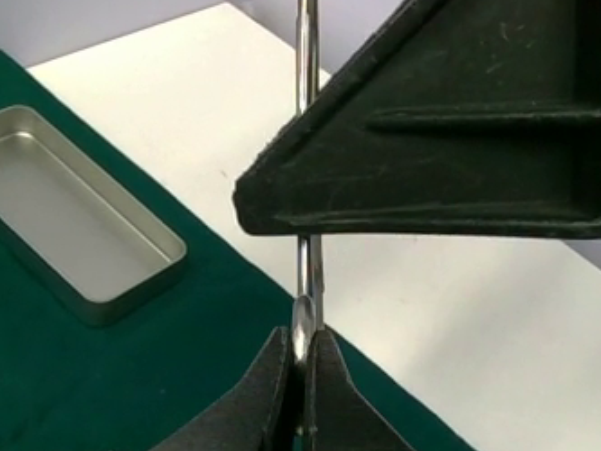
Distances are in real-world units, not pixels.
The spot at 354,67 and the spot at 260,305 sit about 40.5 centimeters from each other.
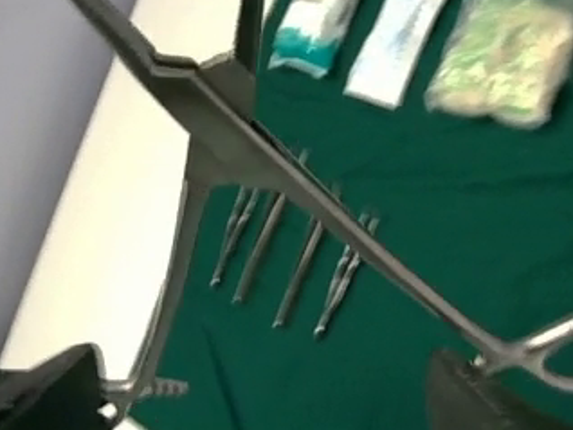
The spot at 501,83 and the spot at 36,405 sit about 39.0 centimeters from each other.
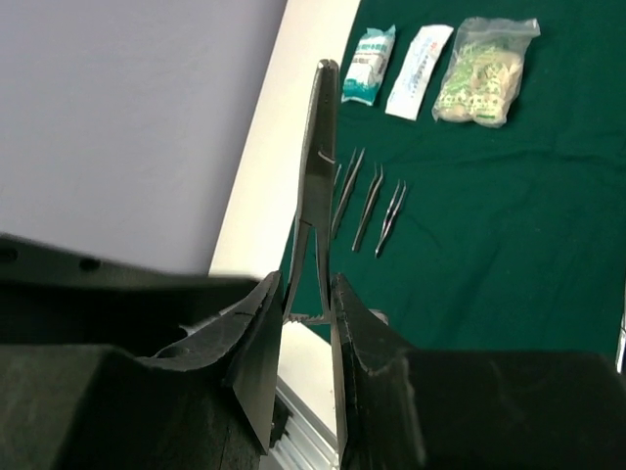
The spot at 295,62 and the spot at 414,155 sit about 33.6 centimeters from each other.
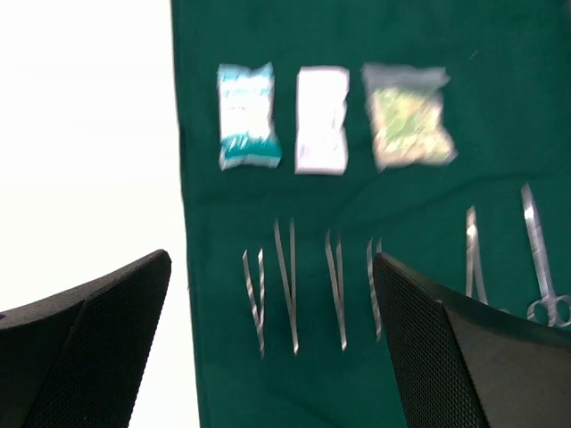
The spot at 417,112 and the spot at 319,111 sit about 10.4 centimeters from each other.
